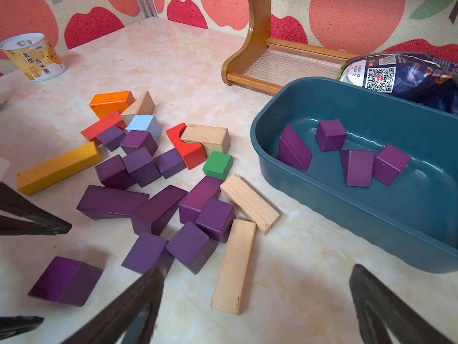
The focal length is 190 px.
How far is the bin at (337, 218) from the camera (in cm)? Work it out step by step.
Actual size: about 16.4 cm
Edges: (375, 245), (419, 104)
Apparent size = sqrt((419 - 375)^2 + (245 - 104)^2) = 148 px
Distance = focal length * actual size / apparent size = 190 * 16.4 / 148 = 21.1 cm
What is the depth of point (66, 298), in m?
0.161
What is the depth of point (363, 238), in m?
0.199
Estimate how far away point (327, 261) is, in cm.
19.3
